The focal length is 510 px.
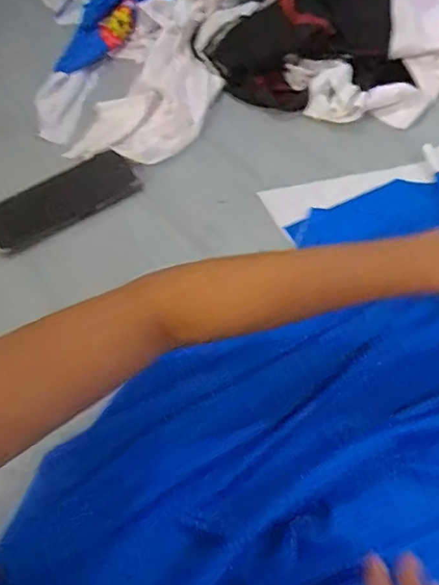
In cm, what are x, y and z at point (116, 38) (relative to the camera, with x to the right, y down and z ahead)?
(-15.1, -37.3, 75.3)

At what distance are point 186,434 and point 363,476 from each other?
0.442 ft

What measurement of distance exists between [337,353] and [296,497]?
11.7 cm

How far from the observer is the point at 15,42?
109.4 cm

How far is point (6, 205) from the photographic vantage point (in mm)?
595

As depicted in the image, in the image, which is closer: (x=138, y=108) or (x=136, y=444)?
(x=136, y=444)

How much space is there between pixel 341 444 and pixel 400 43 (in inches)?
18.83

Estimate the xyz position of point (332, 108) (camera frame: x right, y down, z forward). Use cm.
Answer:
(13.1, -21.4, 59.3)

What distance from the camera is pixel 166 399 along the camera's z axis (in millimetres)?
423

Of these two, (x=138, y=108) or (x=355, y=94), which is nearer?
(x=355, y=94)

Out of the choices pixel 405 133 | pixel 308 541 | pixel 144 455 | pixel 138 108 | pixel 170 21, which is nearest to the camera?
pixel 308 541

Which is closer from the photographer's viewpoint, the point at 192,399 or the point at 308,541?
the point at 308,541

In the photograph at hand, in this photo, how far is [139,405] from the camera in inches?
16.58

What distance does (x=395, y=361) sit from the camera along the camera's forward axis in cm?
40.6

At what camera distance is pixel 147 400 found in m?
0.424

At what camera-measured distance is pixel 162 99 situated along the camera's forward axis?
65.6cm

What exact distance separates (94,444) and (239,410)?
0.116 m

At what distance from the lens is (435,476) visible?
0.359 metres

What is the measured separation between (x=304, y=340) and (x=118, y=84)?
474mm

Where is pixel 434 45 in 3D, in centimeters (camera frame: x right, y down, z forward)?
(26.0, -29.7, 61.0)

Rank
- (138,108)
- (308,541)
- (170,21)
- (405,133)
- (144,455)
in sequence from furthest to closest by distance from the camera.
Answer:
(170,21), (138,108), (405,133), (144,455), (308,541)

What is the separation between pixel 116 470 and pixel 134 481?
1.7cm

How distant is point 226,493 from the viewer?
14.80 inches
